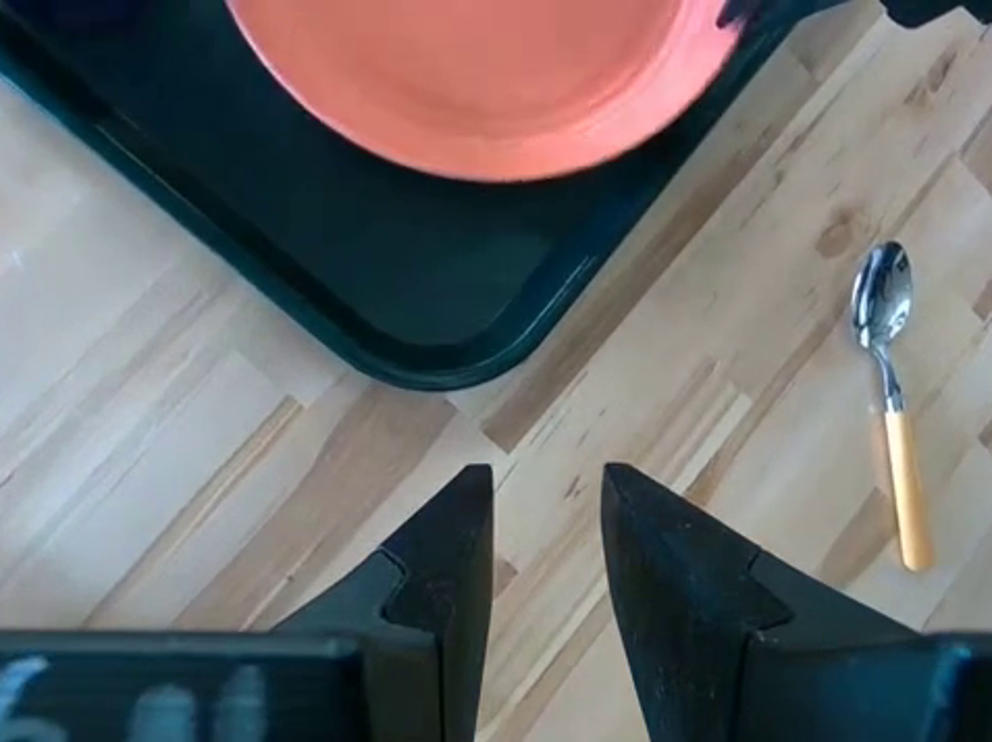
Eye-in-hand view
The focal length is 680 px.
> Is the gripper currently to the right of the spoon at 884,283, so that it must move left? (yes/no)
No.
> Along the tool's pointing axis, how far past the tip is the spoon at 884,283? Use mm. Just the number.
277
